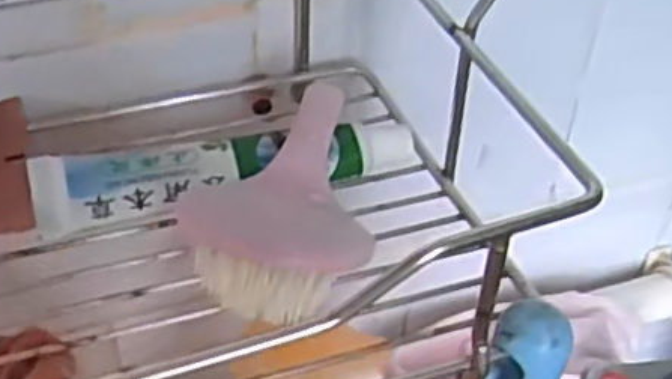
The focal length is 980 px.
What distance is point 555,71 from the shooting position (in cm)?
43.1

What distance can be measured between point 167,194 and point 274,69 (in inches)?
3.25

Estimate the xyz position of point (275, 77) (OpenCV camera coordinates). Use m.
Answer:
(-0.023, -0.043, 0.370)

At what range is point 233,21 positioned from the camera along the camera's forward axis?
1.152 feet

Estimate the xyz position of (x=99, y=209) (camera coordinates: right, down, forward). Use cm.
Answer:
(-7.5, 0.6, 30.6)

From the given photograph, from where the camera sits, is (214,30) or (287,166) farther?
(214,30)

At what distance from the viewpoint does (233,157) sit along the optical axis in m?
0.318

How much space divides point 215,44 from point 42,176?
8.3cm

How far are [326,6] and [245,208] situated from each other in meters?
0.093

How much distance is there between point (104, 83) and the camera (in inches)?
13.57

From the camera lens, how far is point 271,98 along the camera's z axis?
14.53 inches

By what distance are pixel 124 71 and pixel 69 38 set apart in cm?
2.3

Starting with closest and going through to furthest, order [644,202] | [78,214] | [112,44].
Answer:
[78,214] < [112,44] < [644,202]

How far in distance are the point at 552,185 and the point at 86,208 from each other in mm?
265

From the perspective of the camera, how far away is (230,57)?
1.180ft

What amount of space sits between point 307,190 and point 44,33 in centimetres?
10.7

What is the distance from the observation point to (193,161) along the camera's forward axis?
315mm

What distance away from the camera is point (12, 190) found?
307 millimetres

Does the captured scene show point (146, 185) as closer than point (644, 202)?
Yes

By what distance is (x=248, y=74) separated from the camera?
367 millimetres

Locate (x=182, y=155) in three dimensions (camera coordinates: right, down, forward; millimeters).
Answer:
(-50, -11, 315)

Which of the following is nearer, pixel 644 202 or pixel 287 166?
pixel 287 166

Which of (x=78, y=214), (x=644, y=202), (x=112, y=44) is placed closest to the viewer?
(x=78, y=214)
